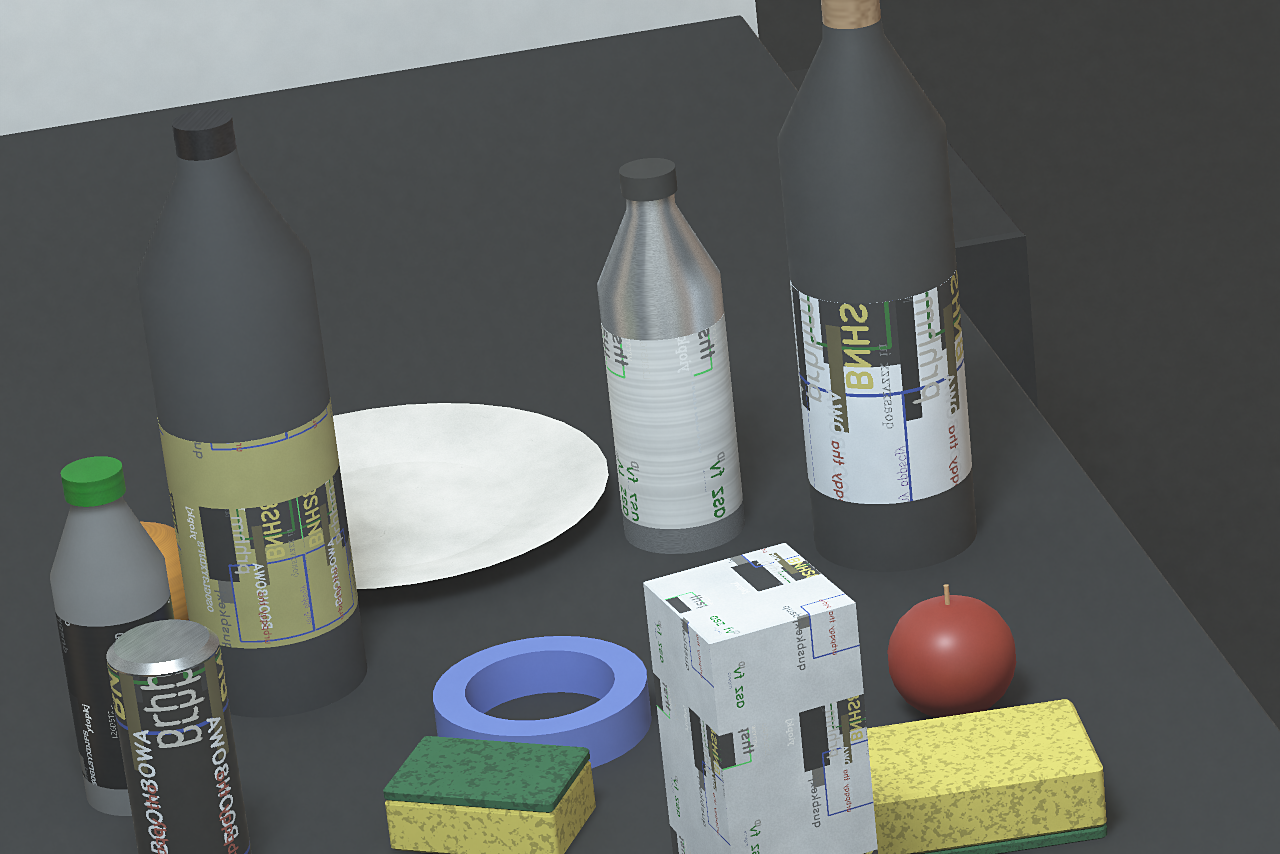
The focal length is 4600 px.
(1) Give the depth of the sponge at pixel (986,782) relative to the camera.
Solution: around 2.1 meters
(2) In this picture, how far from the camera is pixel (1213,657)?
Solution: around 2.3 meters
(3) Find the depth of the bottle at pixel (668,374).
Solution: around 2.4 meters
(4) Taking pixel (839,727) as the reference, how far behind it is pixel (306,604) in depth?
Solution: around 0.4 meters
(5) Compute the depth of pixel (1019,817) in camera coordinates.
Solution: around 2.2 meters
